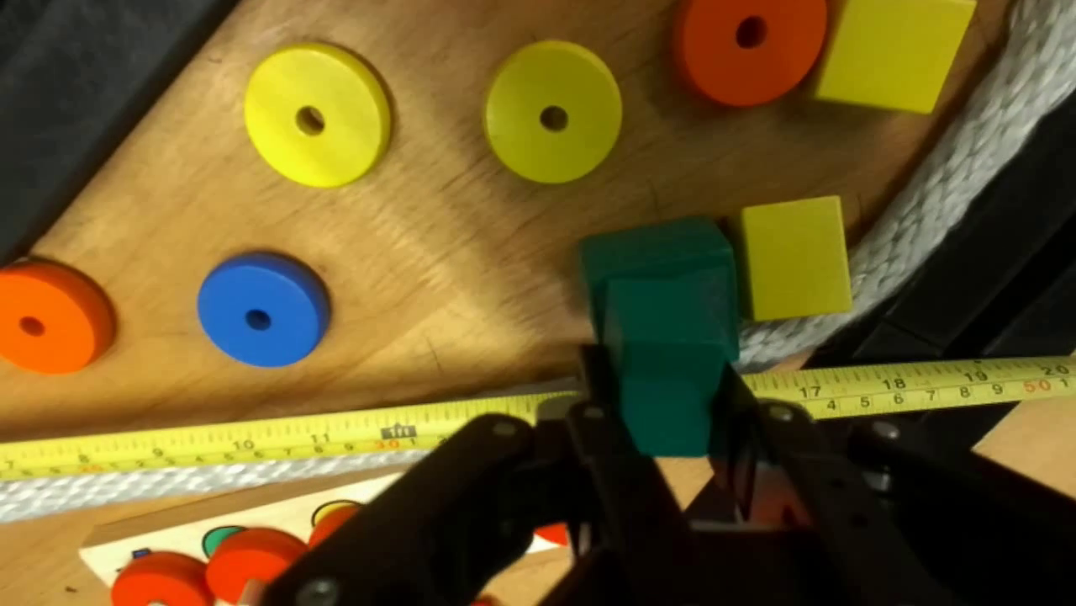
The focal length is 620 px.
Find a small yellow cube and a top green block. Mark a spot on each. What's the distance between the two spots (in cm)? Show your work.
Small yellow cube: pixel (797, 261), depth ≈ 17.1 cm
Top green block: pixel (668, 417), depth ≈ 14.8 cm
Offset in the image plane ≈ 5.6 cm
Depth offset = 17.1 - 14.8 = 2.3 cm
Total distance = √(offset in the image plane² + depth offset²) = √(5.6² + 2.3²) = 6.1 cm
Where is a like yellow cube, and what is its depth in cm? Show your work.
Location: (895, 55)
Edges: (831, 40), (954, 58)
Apparent span = √((954 - 831)² + (58 - 40)²) = 124 px
Real span ≈ 3.3 cm
Depth = focal length · real span / apparent span = 620 · 3.3 / 124 = 16.5 cm
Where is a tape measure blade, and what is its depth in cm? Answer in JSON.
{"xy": [891, 389], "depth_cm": 18.7}
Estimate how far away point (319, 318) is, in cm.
19.2
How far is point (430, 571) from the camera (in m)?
0.093
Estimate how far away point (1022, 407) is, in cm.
22.4
